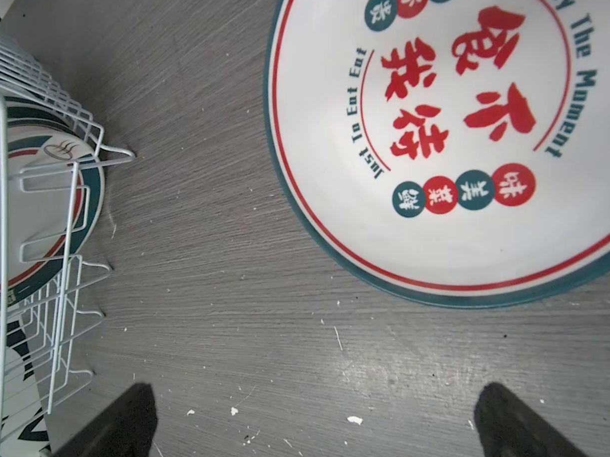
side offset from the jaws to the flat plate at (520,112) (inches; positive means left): -3.4
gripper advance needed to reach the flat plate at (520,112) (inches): 3.5
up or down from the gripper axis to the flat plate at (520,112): up
